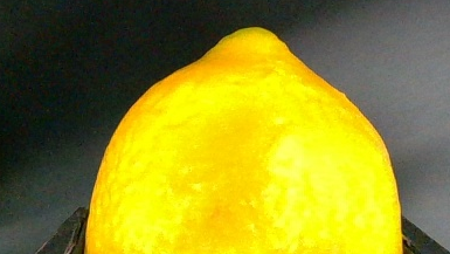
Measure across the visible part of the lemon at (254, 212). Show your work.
Actual size ≈ 5.4 cm
Edge pixels: (90, 212), (399, 212)
Apparent size = 399 − 90 = 309 px
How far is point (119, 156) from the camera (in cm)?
8.1
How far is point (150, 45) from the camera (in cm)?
18.6
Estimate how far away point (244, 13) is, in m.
0.175
